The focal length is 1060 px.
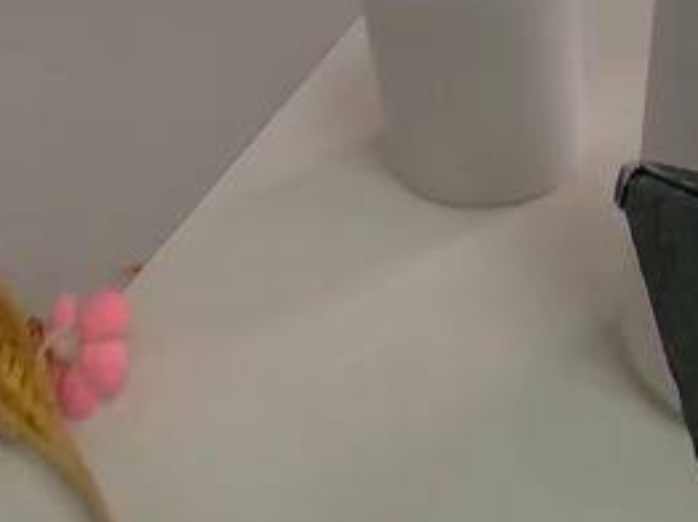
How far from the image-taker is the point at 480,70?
371mm

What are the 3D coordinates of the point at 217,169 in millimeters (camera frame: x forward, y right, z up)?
(460, -58, 40)

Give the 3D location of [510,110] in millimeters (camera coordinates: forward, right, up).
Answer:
(384, 56, 54)

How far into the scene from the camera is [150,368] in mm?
377

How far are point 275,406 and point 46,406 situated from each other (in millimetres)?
77

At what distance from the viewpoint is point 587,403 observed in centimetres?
33.6

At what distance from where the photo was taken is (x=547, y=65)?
1.256 feet

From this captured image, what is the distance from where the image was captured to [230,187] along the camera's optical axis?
44.7cm

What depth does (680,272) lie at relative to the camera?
0.100m

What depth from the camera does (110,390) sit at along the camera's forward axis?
36.6cm

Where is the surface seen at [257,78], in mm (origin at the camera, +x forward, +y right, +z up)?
(509, -45, 89)

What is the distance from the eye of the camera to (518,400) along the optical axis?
341 mm

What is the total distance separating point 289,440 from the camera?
343mm
